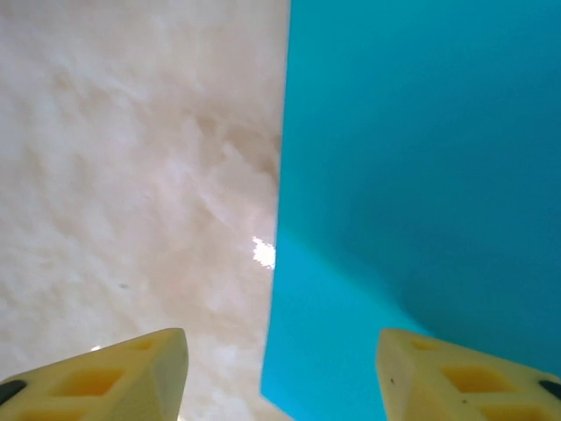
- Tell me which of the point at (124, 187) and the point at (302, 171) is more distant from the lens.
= point at (124, 187)
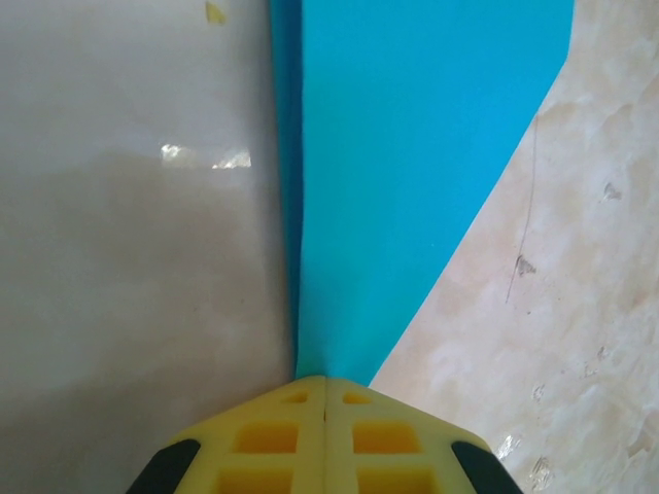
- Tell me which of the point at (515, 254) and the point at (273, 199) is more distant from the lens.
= point at (515, 254)
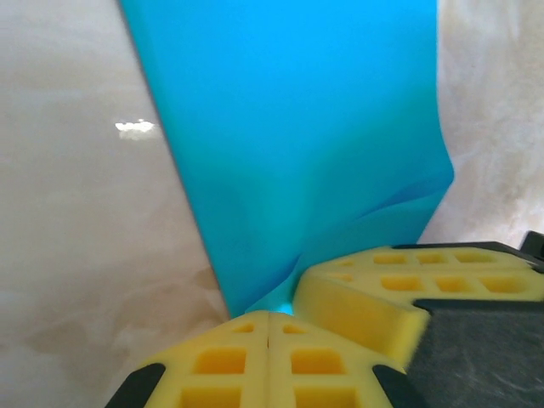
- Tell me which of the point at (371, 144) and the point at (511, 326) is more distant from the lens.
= point at (371, 144)
